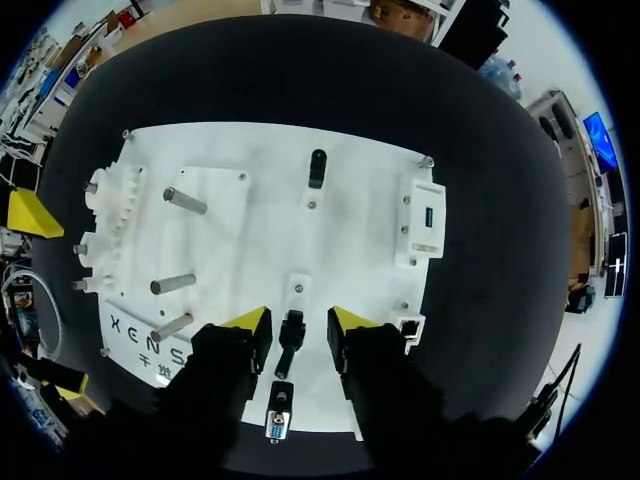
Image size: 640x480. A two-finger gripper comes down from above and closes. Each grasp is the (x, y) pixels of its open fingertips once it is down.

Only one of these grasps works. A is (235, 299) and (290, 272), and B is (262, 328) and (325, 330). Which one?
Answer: B

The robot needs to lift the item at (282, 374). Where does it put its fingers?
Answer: [[263, 330], [323, 334]]

